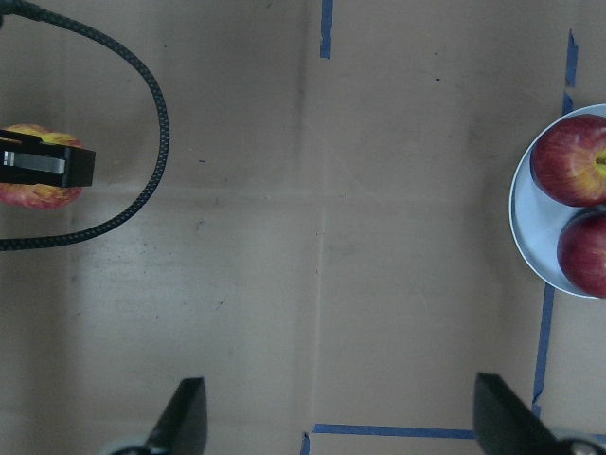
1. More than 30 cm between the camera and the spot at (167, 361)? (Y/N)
Y
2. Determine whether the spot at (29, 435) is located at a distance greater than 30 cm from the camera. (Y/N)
Y
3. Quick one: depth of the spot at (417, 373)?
45 cm
